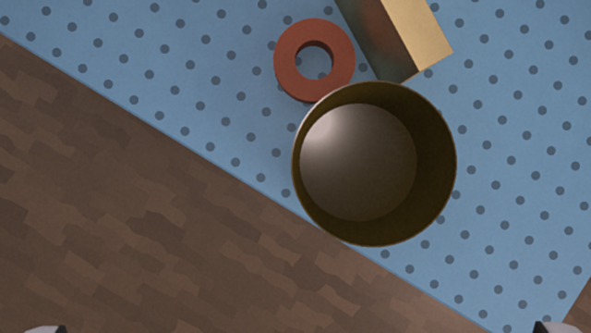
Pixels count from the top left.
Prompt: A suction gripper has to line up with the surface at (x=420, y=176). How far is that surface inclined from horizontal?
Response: 80°

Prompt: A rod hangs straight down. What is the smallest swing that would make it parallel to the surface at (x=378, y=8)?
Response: 0°

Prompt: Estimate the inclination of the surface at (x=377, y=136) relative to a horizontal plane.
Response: 0°

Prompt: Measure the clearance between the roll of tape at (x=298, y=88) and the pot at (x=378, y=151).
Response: 0.6 centimeters

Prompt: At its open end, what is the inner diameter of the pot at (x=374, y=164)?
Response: 11.3 centimeters

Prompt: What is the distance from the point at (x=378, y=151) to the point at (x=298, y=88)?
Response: 8.5 centimeters

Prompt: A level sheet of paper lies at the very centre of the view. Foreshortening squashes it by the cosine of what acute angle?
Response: 2°

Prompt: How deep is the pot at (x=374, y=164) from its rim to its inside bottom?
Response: 6.5 centimeters

